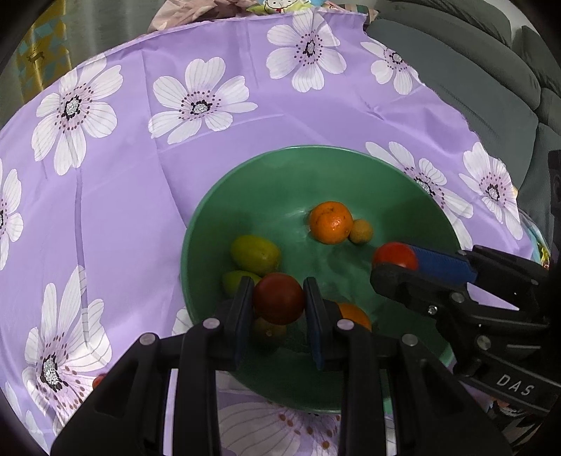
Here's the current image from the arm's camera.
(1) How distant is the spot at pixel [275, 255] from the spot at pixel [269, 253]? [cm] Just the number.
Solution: 0.6
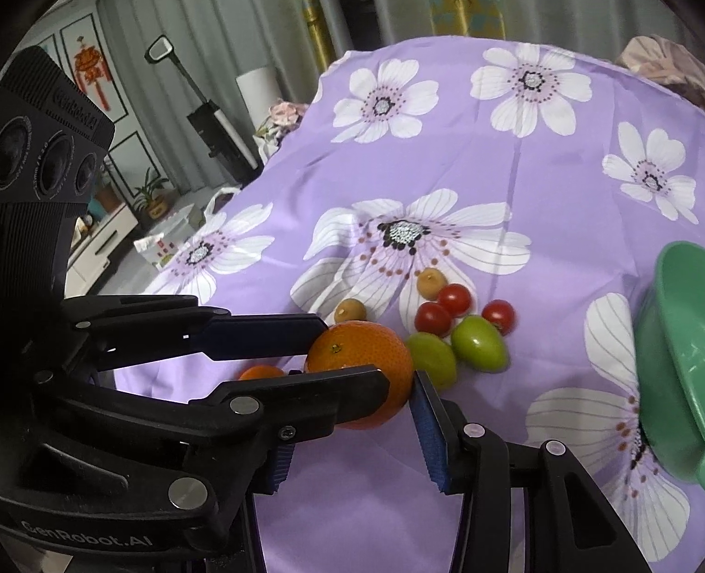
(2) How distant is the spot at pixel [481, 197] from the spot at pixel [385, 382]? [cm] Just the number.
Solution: 32.0
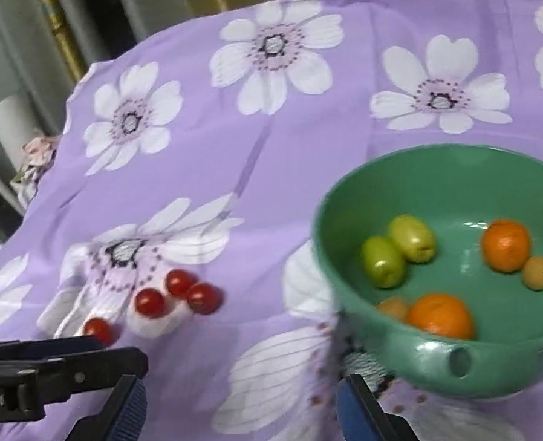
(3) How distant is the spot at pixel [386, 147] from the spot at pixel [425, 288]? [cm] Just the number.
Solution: 24.0
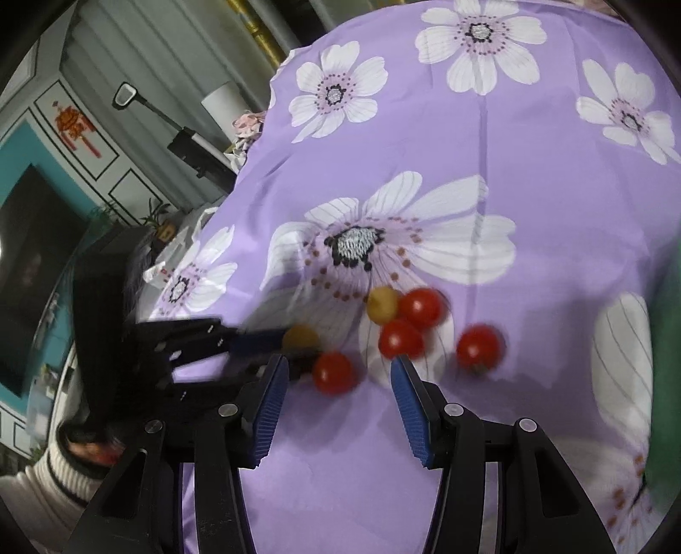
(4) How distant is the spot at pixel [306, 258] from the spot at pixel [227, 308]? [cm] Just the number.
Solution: 12.6
